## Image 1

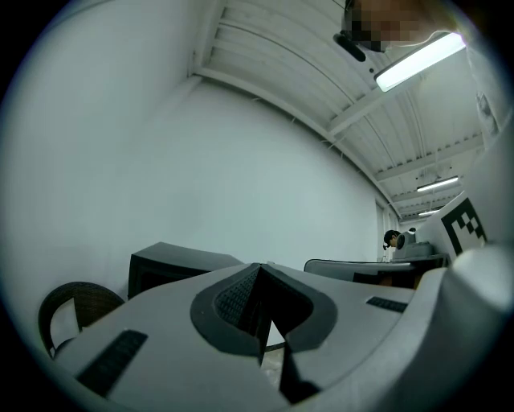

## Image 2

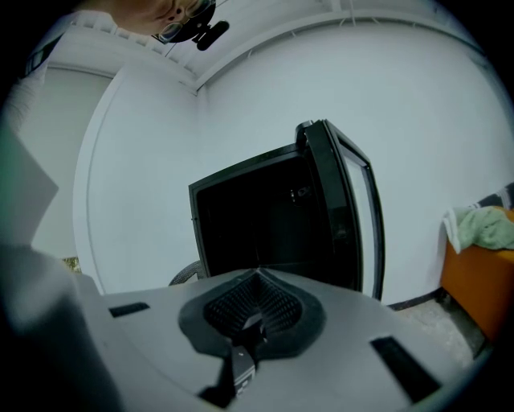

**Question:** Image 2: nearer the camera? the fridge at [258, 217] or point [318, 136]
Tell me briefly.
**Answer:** I'd say point [318, 136].

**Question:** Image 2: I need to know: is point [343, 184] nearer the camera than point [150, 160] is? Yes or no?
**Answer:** yes

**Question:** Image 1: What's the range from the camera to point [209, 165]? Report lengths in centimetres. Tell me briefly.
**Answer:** It's roughly 90.0 cm from the lens.

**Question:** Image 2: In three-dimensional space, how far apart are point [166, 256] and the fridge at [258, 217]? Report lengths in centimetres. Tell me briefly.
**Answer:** ~74.4 cm

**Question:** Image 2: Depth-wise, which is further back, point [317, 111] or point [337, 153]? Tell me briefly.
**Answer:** Point [317, 111] is further.

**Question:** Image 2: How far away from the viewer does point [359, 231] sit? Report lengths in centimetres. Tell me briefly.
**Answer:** The depth is 14.5 cm.

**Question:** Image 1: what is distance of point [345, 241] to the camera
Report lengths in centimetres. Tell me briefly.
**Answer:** Looks like 139.6 cm.

